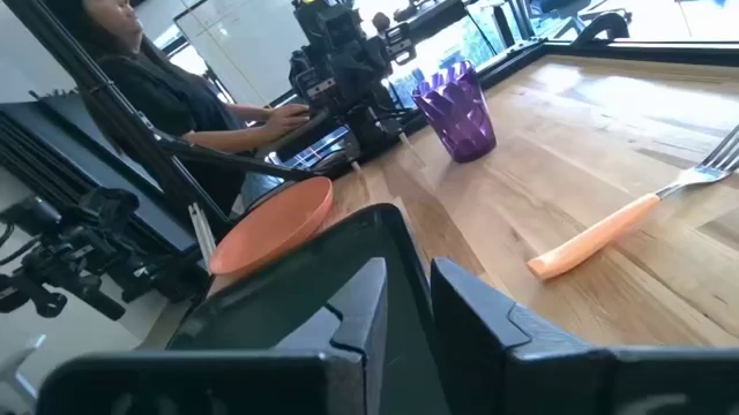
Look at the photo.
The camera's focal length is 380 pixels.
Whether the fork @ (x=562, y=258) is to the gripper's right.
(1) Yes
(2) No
1
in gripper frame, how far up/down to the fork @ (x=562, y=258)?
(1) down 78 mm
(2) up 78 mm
1
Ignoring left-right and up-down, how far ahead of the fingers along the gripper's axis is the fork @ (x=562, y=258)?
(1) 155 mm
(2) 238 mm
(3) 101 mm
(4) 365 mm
1
